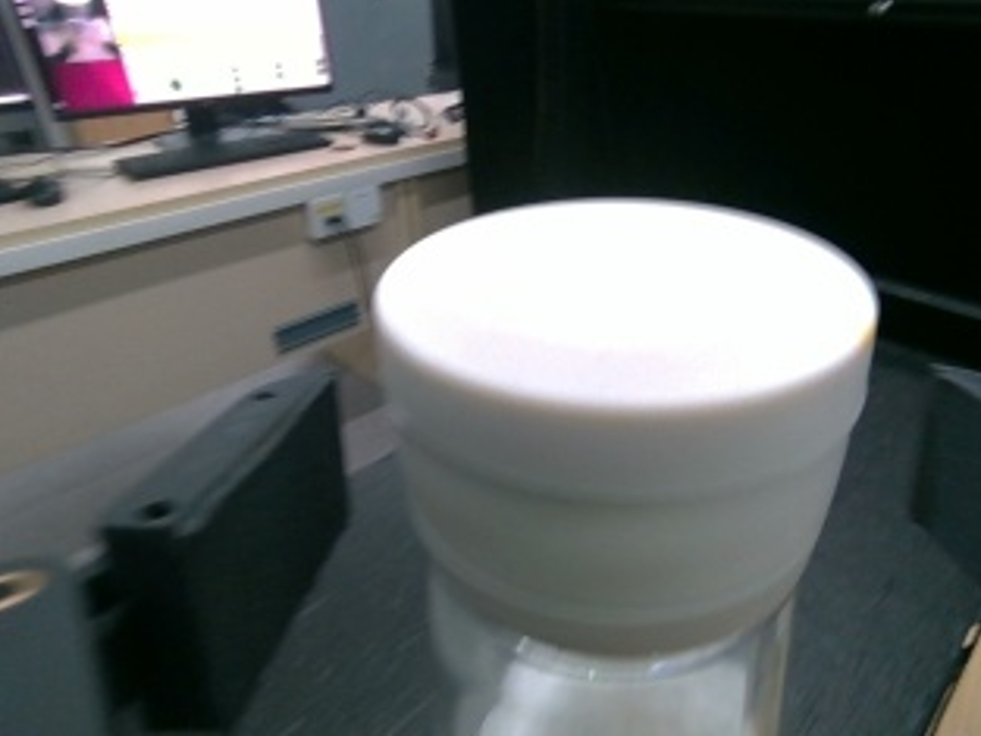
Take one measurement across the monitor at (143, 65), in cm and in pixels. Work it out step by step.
True span ≈ 54.2 cm
Edges: (42, 65), (327, 65)
Span in the image = 327 - 42 = 285 px
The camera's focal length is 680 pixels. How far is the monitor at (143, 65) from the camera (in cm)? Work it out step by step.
Distance from the camera = focal length * true span / span in the image = 680 * 54.2 / 285 = 129.3 cm
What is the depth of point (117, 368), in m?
1.167
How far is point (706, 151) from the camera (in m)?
1.259
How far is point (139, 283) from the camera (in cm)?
114.2
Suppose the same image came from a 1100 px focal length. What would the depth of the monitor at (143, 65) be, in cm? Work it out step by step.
Distance from the camera = focal length * true span / span in the image = 1100 * 54.2 / 285 = 209.2 cm
